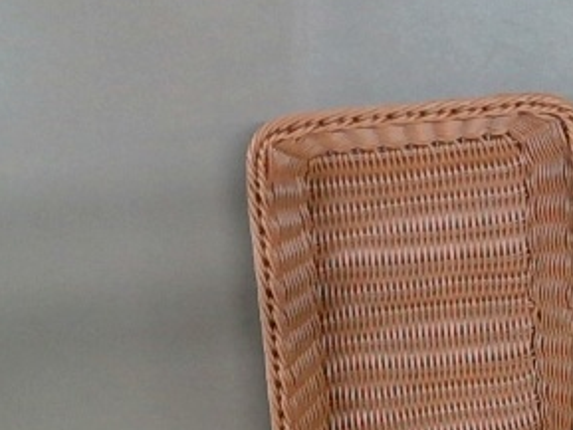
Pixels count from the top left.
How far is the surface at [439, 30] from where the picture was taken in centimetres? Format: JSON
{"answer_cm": 57.1}

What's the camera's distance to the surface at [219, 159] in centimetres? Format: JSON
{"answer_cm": 60.7}

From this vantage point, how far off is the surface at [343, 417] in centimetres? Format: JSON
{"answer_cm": 61.8}

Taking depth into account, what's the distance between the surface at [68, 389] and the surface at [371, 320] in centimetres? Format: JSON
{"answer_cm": 24.9}

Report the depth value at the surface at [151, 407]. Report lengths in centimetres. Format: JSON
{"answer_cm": 64.3}

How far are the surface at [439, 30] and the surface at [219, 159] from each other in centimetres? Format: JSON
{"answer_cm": 19.7}

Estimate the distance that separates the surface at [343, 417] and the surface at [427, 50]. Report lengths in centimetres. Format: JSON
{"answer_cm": 29.6}

